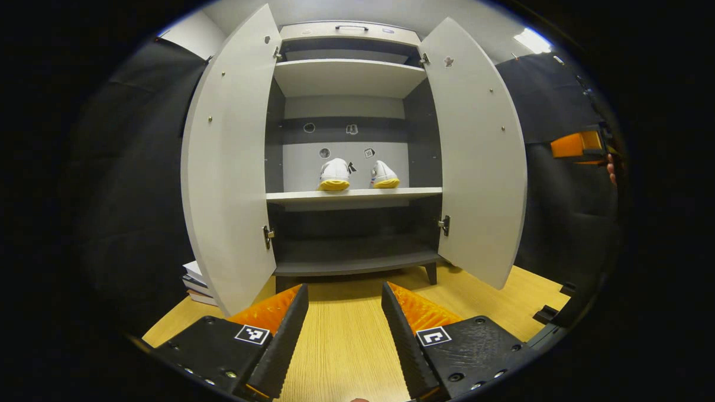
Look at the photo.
What is the distance between the camera and the shoe cabinet located at x=348, y=78 (centimeters)? Just the number.
51.7
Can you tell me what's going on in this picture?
A wide fisheye view shows a gripper with orange and black jaws facing an open white and grey cabinet that holds a pair of white shoes.
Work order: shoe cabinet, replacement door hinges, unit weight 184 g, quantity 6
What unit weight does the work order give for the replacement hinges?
184 g
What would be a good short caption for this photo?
Gripper facing an open shoe cabinet
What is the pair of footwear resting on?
The shoes are resting on a white shelf inside the open cabinet.
depth from camera for the wooden floor located at x=342, y=343
I need it in centimeters. Just the number.
28.8
How far is pixel x=346, y=344 from me, looking through this camera (centimeters)? Just the number.
28.5
